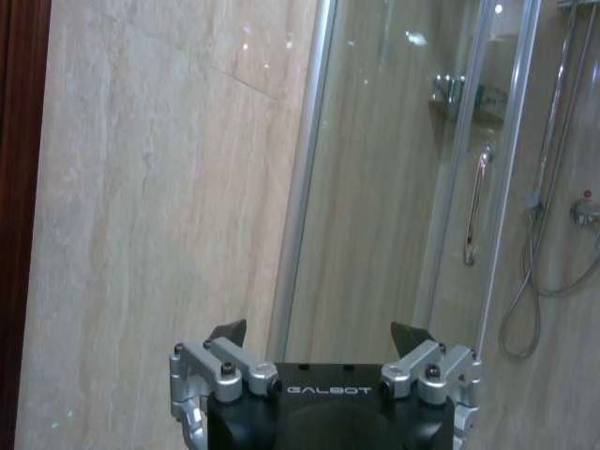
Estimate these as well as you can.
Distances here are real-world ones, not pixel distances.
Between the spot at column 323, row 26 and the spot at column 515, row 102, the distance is 42.0 cm.
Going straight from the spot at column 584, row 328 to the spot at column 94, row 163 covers 131.8 cm.
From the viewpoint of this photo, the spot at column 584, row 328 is 95.7 cm away.
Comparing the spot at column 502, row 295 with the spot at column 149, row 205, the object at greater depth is the spot at column 502, row 295.
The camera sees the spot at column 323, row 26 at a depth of 70.7 cm.
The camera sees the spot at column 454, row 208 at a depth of 49.9 cm.
